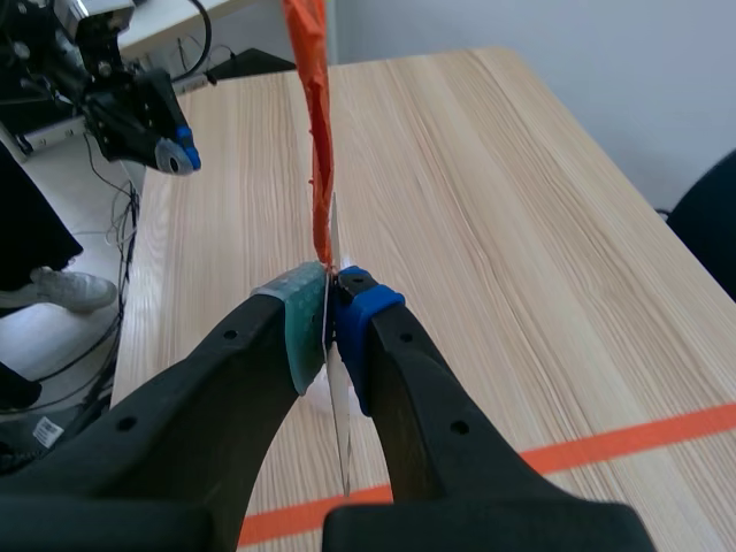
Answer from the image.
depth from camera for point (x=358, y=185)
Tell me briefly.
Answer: Around 0.571 m.
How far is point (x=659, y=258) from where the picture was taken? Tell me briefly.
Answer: Approximately 0.485 m.
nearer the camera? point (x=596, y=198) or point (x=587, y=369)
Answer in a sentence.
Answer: Point (x=587, y=369) sits closer.
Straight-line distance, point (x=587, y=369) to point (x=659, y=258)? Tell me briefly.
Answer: Approximately 0.175 m.
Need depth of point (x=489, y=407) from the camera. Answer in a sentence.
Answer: It's roughly 0.389 m from the lens.
